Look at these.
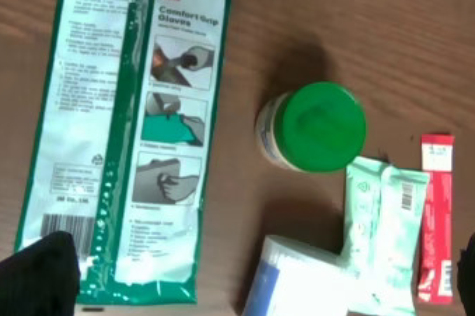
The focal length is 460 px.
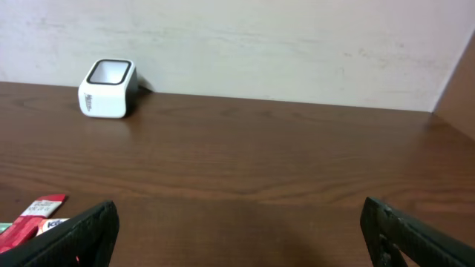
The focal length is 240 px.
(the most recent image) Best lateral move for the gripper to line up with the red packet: left.
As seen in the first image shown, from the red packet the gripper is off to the left.
